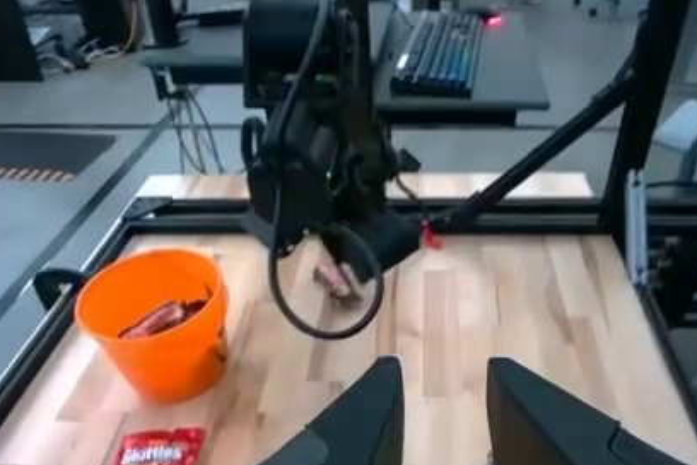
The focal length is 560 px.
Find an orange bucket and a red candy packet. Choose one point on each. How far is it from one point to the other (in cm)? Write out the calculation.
Orange bucket: at (173, 363), depth ~ 55.6 cm
Red candy packet: at (158, 452), depth ~ 53.9 cm
Offset in the image plane ~ 8.5 cm
Depth offset = 55.6 - 53.9 = 1.7 cm
Straight-line distance = sqrt(offset in the image plane**2 + depth offset**2) = sqrt(8.5**2 + 1.7**2) = 8.7 cm
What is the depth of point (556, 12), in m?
4.550
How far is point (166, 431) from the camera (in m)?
0.565
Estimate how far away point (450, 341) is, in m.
0.660
